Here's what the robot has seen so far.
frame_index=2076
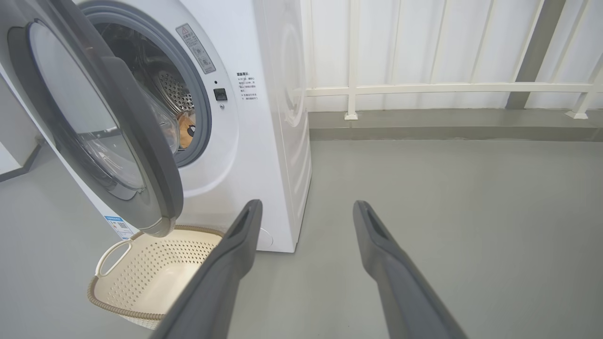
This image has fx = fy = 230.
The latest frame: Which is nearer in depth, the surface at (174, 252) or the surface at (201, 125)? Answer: surface at (201, 125)
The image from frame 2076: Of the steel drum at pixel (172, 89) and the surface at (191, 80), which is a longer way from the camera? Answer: steel drum at pixel (172, 89)
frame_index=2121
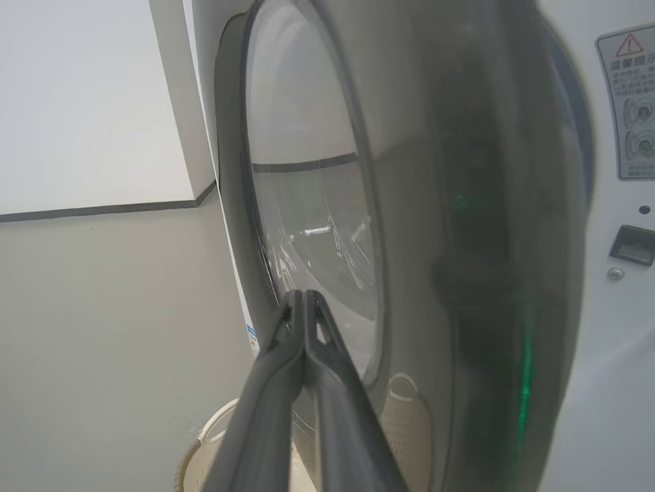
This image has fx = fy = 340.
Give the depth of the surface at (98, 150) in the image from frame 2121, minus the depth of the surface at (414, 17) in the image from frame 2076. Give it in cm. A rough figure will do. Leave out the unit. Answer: 41
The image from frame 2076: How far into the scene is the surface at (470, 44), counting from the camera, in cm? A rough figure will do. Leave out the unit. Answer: 97
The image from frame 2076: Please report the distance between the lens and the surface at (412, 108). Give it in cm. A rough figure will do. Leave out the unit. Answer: 120
